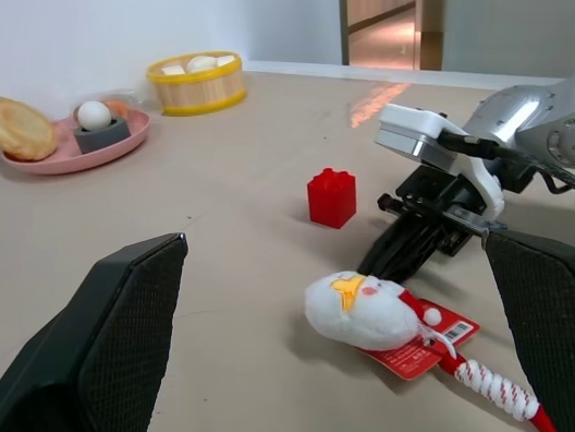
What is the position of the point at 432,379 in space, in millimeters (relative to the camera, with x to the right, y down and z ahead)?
(80, 90, 232)

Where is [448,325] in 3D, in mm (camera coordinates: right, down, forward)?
(95, 65, 250)

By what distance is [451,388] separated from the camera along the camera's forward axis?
22.6 centimetres

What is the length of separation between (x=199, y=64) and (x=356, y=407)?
0.658 meters

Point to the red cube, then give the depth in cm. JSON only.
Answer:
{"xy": [330, 196], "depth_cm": 35.6}

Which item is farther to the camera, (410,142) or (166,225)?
(166,225)

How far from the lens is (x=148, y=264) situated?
8.0 cm

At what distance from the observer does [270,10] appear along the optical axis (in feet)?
3.215

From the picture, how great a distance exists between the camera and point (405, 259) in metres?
0.283

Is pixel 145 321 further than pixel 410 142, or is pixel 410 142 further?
pixel 410 142

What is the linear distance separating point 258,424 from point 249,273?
0.128 m

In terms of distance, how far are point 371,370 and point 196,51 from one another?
0.766 meters

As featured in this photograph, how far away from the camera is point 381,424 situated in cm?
21.3

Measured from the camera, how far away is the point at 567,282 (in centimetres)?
6.9

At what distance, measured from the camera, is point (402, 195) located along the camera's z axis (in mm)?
299

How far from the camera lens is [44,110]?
0.654 metres

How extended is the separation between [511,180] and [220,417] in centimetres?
24.4

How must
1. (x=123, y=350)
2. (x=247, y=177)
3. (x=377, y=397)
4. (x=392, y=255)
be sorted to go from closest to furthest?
(x=123, y=350)
(x=377, y=397)
(x=392, y=255)
(x=247, y=177)
